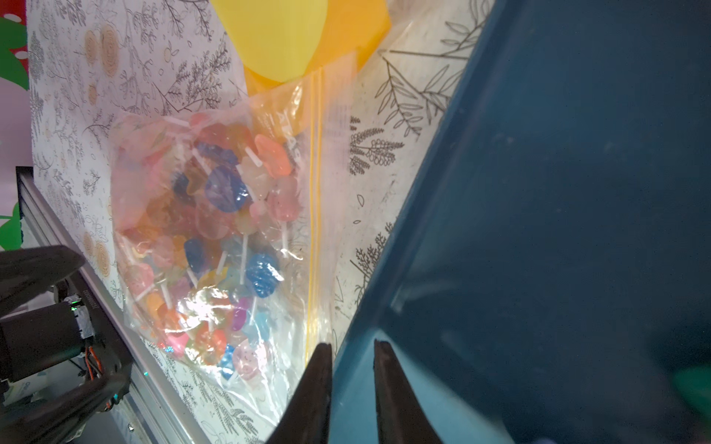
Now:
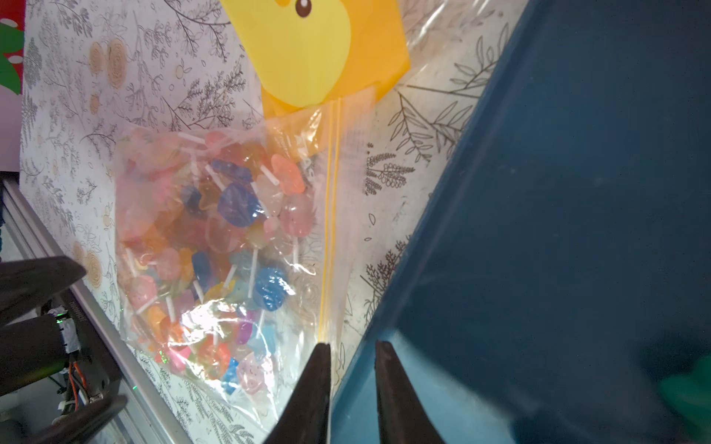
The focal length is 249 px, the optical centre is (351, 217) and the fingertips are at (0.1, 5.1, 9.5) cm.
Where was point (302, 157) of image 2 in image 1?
[287, 136]
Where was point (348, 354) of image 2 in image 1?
[339, 341]
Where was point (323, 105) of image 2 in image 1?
[304, 77]
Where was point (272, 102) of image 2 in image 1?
[253, 78]
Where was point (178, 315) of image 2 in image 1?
[174, 302]
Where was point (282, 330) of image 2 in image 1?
[275, 317]
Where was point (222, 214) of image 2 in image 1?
[209, 199]
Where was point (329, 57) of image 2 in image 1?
[307, 23]
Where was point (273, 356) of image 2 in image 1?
[266, 342]
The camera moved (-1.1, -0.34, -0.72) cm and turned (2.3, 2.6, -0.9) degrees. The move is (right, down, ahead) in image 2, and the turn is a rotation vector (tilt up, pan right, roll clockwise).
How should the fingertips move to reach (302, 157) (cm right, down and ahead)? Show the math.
Match in image 1: (287, 136)
Lens distortion: small
With the camera's turn undone = (287, 136) rotated by (-2.3, -2.6, 0.9) degrees = (277, 145)
Shift in x = 277 - 302 = -25 px
Pixels from centre = 277 - 351 = -74 px
Depth = (focal length * move right - pixels from centre * move ahead) / shift = (249 * (-1.1) - (-74) * (-0.72)) / (-25) = (-273.9 - 53.28) / (-25) = -327.18 / (-25) = 13.1 cm
Right of the camera: about -2.5 cm
Down from the camera: about -2.9 cm
From the fingertips = (right, down, depth) - fingertips = (-2.5, -2.9, 13.1) - (0.1, 5.1, 9.5) = (-2.6, -8.0, 3.6) cm
Would closing now pinch that exact spot? no
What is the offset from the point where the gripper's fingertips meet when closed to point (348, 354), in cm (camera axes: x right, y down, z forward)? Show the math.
Match in image 1: (339, 341)
Lens distortion: small
With the camera's turn undone = (339, 341) rotated by (-2.3, -2.6, 0.9) degrees = (325, 354)
Shift in x = 325 - 348 = -23 px
Pixels from centre = 325 - 351 = -26 px
Depth = (focal length * move right - pixels from centre * move ahead) / shift = (249 * (-1.1) - (-26) * (-0.72)) / (-23) = (-273.9 - 18.72) / (-23) = -292.62 / (-23) = 12.7 cm
Right of the camera: about -0.1 cm
Down from the camera: about 6.5 cm
From the fingertips = (right, down, depth) - fingertips = (-0.1, 6.5, 12.7) - (0.1, 5.1, 9.5) = (-0.2, 1.4, 3.2) cm
Would closing now pinch that exact spot? no
